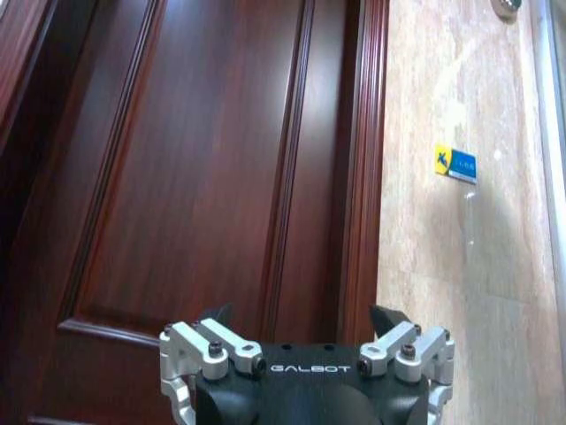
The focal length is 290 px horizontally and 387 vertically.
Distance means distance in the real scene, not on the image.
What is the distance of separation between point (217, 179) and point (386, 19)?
0.56 m

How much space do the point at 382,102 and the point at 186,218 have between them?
525 millimetres

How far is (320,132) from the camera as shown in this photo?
0.80m

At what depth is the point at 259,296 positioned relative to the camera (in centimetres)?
67.3

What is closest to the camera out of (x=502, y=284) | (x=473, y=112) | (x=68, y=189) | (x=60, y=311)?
(x=60, y=311)

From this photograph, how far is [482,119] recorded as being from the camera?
797mm

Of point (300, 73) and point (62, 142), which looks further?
point (300, 73)

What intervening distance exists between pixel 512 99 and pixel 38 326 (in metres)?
1.24

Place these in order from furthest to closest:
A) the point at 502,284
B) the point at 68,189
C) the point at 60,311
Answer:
the point at 502,284
the point at 68,189
the point at 60,311

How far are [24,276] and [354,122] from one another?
0.75 m

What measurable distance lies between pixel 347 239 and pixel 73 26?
73.2 centimetres

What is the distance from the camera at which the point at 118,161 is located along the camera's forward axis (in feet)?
2.19

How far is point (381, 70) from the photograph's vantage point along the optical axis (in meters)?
0.74

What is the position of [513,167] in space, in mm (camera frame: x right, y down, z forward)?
(614, -100, 783)

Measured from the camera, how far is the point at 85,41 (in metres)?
0.71

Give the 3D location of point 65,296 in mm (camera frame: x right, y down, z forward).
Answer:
(-449, 120, 583)

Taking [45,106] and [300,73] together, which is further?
[300,73]

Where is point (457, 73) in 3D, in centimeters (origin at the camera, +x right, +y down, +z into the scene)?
(48.3, -30.6, 81.7)

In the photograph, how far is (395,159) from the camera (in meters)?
0.71

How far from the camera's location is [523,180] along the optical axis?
0.78 meters

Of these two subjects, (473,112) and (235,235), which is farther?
(473,112)

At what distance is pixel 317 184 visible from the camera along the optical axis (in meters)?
0.76

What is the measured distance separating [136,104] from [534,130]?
108.8 centimetres
